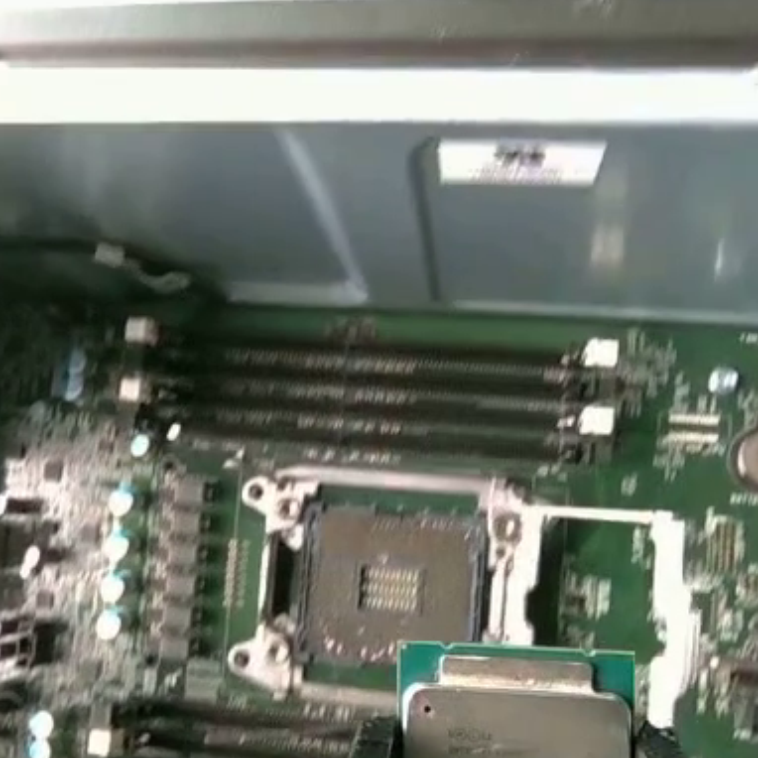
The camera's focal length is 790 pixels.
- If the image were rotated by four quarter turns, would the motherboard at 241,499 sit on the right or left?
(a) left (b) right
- a
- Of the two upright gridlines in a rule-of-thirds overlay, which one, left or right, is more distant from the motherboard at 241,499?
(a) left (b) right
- b
